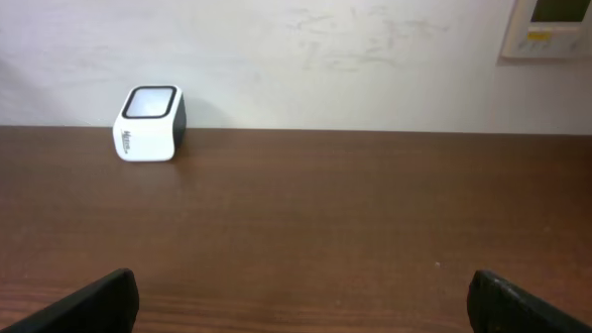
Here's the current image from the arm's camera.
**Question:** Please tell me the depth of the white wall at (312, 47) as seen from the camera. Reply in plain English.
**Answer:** The white wall at (312, 47) sits about 55.0 cm away.

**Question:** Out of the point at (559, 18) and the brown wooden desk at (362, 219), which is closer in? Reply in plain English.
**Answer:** The closer one is the brown wooden desk.

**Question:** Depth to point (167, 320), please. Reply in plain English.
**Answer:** 27.3 cm, roughly.

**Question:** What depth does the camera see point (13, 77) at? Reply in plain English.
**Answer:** Around 59.8 cm.

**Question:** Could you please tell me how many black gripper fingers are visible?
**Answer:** There are two black gripper fingers visible.

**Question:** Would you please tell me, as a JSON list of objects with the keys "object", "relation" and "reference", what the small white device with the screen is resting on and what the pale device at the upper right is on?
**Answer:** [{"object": "small white device with a screen", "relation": "on", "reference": "brown wooden surface"}, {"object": "pale device at the upper right", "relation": "on", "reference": "white wall"}]

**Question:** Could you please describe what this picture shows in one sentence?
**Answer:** A mostly empty brown wooden surface stands against a scuffed white wall, with a small white device with a dark-framed screen at the back left, part of a pale device on the wall at the upper right, and two black gripper fingers at the lower corners.

